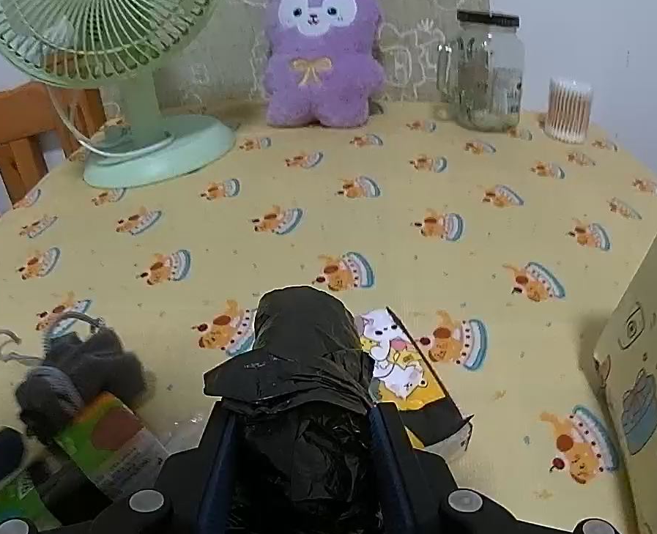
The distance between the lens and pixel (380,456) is 96 millimetres.
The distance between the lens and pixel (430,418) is 157 millimetres.
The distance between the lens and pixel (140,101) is 424 millimetres.
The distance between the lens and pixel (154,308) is 252 millimetres.
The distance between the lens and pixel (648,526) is 113 millimetres.
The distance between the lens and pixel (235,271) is 279 millimetres.
